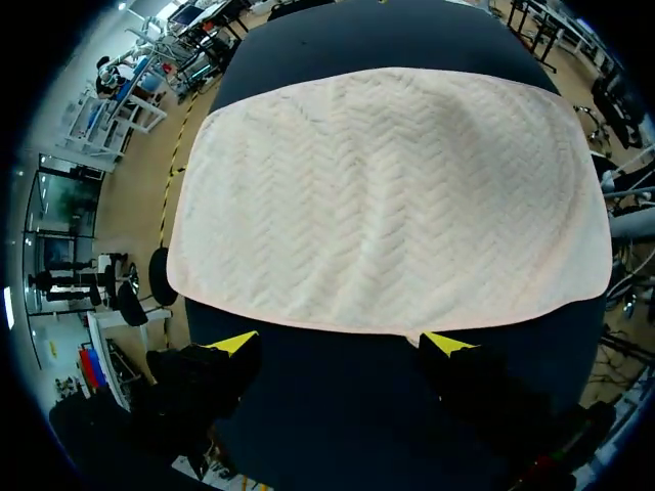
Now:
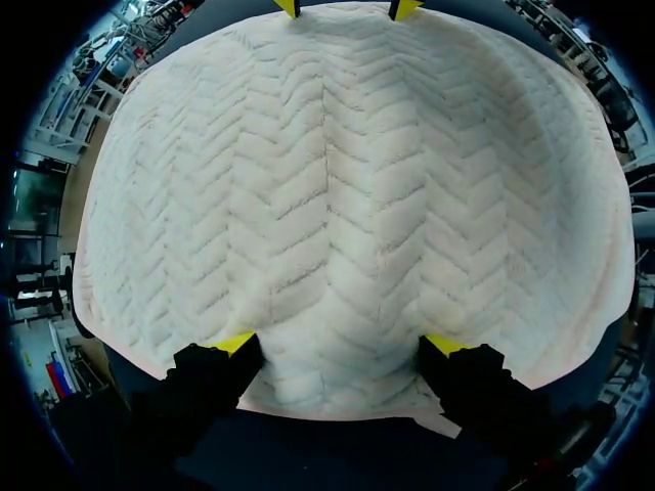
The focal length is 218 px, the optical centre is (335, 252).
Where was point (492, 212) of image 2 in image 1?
[443, 219]
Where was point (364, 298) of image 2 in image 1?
[375, 259]
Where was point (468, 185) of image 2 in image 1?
[428, 206]
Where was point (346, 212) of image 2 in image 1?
[367, 221]
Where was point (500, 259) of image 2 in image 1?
[448, 243]
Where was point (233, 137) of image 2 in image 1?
[310, 182]
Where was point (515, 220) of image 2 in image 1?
[459, 222]
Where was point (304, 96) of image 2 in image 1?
[346, 161]
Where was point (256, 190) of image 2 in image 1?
[325, 211]
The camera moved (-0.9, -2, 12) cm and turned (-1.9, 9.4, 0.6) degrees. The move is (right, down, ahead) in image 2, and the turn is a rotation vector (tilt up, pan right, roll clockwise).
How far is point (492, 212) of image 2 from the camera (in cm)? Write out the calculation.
In image 1: (443, 219)
Lens distortion: too large to triangulate
Estimated depth ≈ 9.1 cm
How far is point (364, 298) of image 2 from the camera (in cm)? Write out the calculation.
In image 1: (375, 259)
Lens distortion: small
Corrected for the turn = (375, 259) rotated by (1.9, -9.4, -0.6) degrees = (339, 251)
Parallax in y = 251 - 298 = -47 px
Pixels from centre = 251 - 252 = -1 px
Depth = (focal length × move down - pixels from centre × move ahead) / parallax = (218 × (-2) - (-1) × 12) / (-47) = (-436 - (-12)) / (-47) = -424 / (-47) = 9.0 cm
